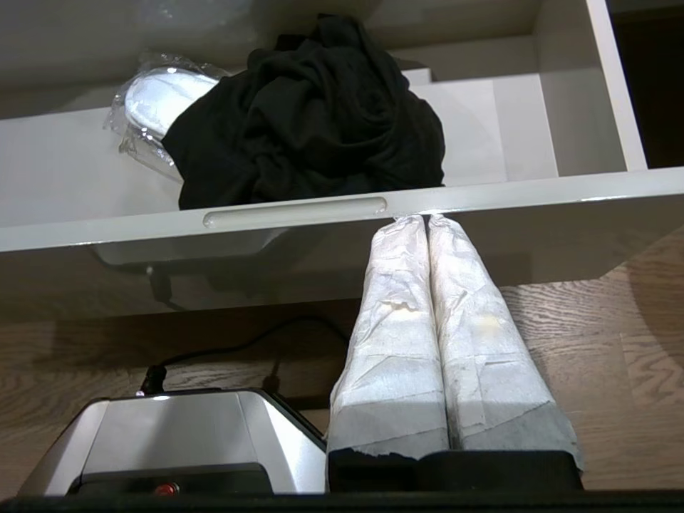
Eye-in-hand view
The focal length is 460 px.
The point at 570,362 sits 795 millimeters from the camera.
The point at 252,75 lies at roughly 479 millimeters from the camera.
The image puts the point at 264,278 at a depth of 426 millimeters.
